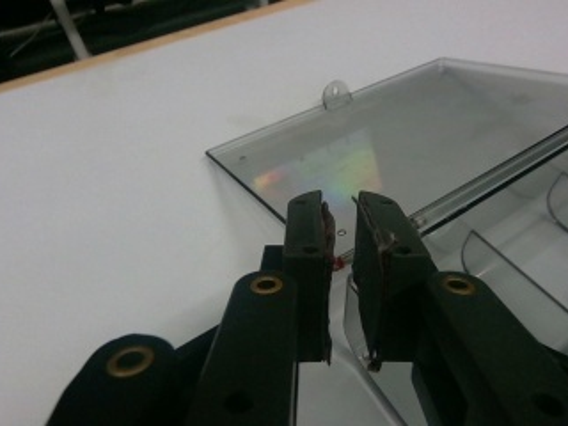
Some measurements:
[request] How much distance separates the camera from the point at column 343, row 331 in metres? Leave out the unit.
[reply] 0.145
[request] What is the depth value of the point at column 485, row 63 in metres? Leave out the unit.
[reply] 0.276
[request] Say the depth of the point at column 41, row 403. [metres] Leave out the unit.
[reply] 0.142
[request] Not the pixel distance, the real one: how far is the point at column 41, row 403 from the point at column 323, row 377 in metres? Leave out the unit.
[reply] 0.102
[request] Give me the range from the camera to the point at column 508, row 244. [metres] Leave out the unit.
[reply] 0.169
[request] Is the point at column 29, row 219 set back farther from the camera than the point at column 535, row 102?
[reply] No
